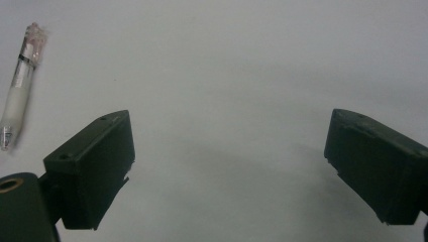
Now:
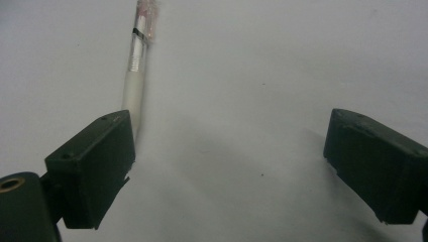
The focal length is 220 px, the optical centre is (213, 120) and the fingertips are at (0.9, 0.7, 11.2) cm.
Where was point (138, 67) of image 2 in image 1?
[22, 83]
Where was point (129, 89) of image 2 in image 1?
[11, 101]
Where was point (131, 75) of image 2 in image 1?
[14, 90]
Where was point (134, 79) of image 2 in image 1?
[17, 93]
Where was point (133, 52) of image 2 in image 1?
[18, 73]
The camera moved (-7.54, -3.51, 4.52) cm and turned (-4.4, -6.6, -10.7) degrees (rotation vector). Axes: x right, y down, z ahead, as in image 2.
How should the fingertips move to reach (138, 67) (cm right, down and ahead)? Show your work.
Same point in image 1: (22, 83)
Lens distortion: small
Without the rotation = (22, 83) rotated by (4.4, 6.6, 10.7) degrees = (70, 39)
Disparity in x = 70 - 138 = -68 px
Pixels from centre = 70 - 213 = -143 px
Depth = (focal length * move right - pixels from centre * move ahead) / disparity = (220 * (-7.54) - (-143) * 4.52) / (-68) = (-1658.8 - (-646.36)) / (-68) = -1012.44 / (-68) = 14.9 cm
Right of the camera = (x - centre x) * depth / focal length = (138 - 213) * 14.9 / 220 = -5.1 cm
Down from the camera = (y - centre y) * depth / focal length = (67 - 120) * 14.9 / 220 = -3.6 cm
From the fingertips = (right, down, depth) - fingertips = (-5.1, -3.6, 14.9) - (0.9, 0.7, 11.2) = (-6.0, -4.3, 3.7) cm
If I closed now, would that point be between the fingertips? no
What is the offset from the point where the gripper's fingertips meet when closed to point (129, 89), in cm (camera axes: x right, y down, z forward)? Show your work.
Same point in image 1: (11, 101)
Lens distortion: small
Without the rotation = (11, 101) rotated by (4.4, 6.6, 10.7) degrees = (59, 54)
Disparity in x = 59 - 129 = -70 px
Pixels from centre = 59 - 213 = -154 px
Depth = (focal length * move right - pixels from centre * move ahead) / disparity = (220 * (-7.54) - (-154) * 4.52) / (-70) = (-1658.8 - (-696.08)) / (-70) = -962.72 / (-70) = 13.8 cm
Right of the camera = (x - centre x) * depth / focal length = (129 - 213) * 13.8 / 220 = -5.3 cm
Down from the camera = (y - centre y) * depth / focal length = (89 - 120) * 13.8 / 220 = -1.9 cm
From the fingertips = (right, down, depth) - fingertips = (-5.3, -1.9, 13.8) - (0.9, 0.7, 11.2) = (-6.2, -2.6, 2.6) cm
If I closed now, would that point be between the fingertips? no
